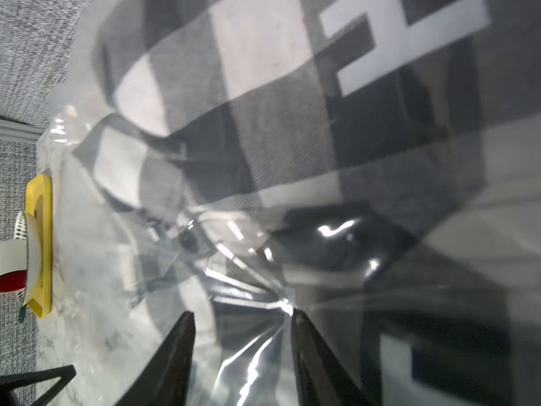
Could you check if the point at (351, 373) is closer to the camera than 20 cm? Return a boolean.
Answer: True
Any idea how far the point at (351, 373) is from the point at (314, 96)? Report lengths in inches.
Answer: 4.9 in
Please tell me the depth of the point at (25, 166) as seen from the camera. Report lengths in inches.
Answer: 23.2 in
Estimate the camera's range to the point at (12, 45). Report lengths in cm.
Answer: 33.7 cm
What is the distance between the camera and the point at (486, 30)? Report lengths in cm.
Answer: 7.3 cm
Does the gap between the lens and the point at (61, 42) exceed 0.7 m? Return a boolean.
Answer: False
